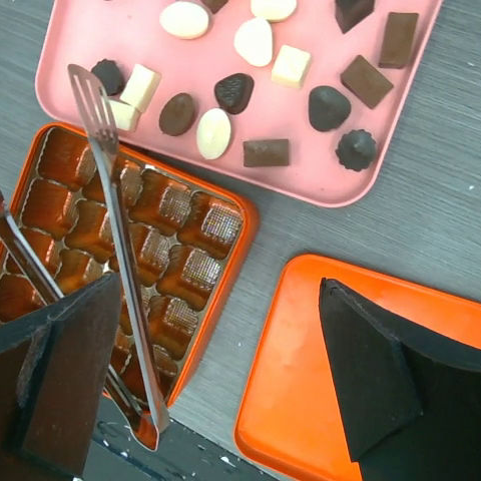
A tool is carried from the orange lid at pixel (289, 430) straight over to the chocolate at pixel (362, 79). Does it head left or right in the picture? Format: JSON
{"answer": "right"}
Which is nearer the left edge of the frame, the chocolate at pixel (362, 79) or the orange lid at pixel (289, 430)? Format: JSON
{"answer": "the orange lid"}
